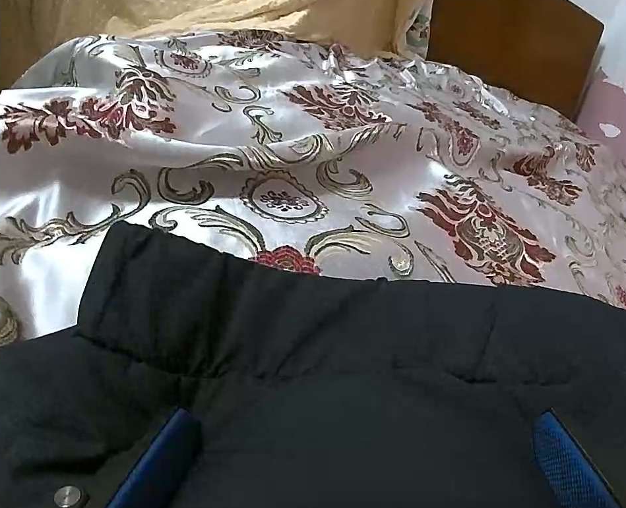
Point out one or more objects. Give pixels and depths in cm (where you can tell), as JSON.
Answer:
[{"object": "wooden headboard", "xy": [510, 27], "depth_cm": 119.2}, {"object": "large black padded garment", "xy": [345, 398]}]

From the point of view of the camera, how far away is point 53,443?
0.320 feet

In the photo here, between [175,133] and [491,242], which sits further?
[491,242]

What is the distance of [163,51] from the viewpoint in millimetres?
370

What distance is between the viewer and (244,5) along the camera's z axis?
2.423 feet

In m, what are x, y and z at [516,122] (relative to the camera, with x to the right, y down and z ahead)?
(0.546, -0.378, 0.984)

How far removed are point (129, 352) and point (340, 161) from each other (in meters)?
0.263

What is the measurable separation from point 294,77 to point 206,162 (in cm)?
30.2

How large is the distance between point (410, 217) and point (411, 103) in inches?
19.68

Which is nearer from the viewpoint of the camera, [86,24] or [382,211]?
[382,211]

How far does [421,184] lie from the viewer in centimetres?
39.8

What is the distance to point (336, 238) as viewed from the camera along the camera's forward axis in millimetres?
256

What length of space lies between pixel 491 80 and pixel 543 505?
60.11 inches

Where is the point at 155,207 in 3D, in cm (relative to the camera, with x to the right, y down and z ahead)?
(-10.1, -3.1, 24.7)

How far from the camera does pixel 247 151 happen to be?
278mm

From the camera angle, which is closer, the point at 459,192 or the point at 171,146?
the point at 171,146

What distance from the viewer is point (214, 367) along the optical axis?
142 mm

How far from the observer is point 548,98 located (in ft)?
4.367
